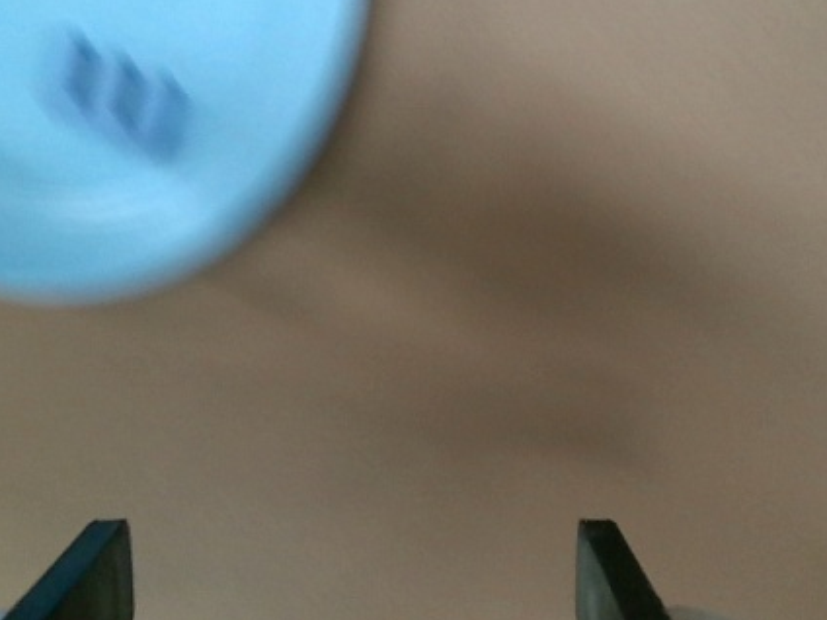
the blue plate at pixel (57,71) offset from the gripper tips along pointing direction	5.4 cm
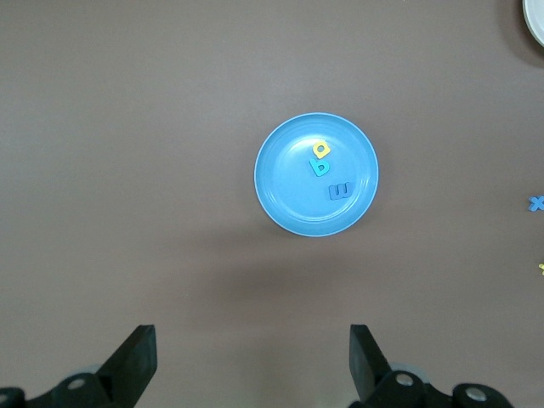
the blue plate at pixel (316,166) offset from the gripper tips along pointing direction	37.9 cm
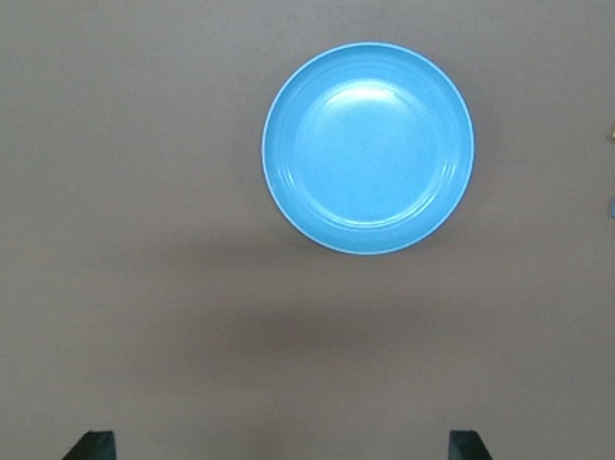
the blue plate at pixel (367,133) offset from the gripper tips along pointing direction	38.5 cm
